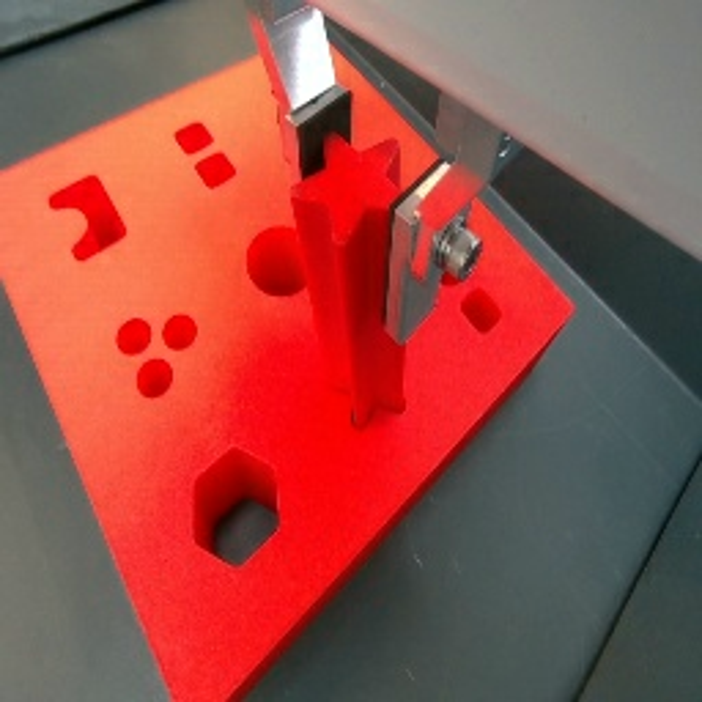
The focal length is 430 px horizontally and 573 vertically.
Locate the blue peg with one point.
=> No blue peg in this image.
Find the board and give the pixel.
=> (x=165, y=442)
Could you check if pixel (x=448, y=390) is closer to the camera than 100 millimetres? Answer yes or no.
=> No.
